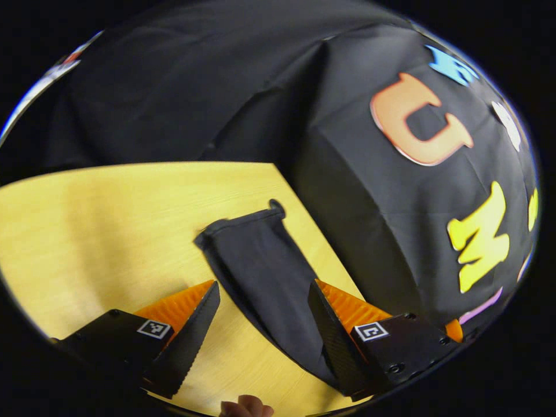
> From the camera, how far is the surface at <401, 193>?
About 419 mm.
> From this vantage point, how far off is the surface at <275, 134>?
That's 532 mm.
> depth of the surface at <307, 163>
Around 525 mm.
